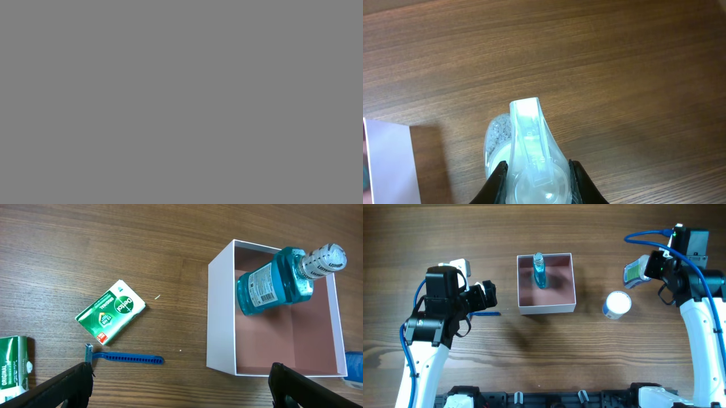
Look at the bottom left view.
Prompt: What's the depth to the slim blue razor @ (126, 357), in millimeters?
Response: 281

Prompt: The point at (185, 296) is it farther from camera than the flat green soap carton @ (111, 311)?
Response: yes

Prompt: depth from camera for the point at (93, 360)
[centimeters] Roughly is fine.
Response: 27

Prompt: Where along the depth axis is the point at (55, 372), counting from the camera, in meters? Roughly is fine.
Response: 0.26

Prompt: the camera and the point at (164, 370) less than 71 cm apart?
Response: yes

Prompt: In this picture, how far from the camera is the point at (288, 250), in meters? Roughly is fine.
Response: 0.24

